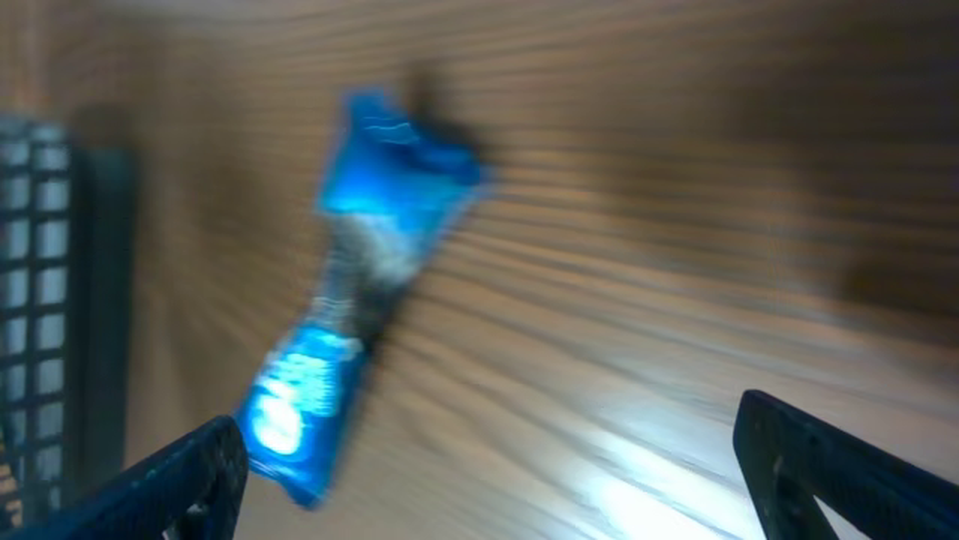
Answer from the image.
side offset from the gripper to the pack at <352, 300> ... Left 1.8 inches.
jaw tips to the pack at <352, 300> forward along the gripper's pointing direction ... 3.5 inches.
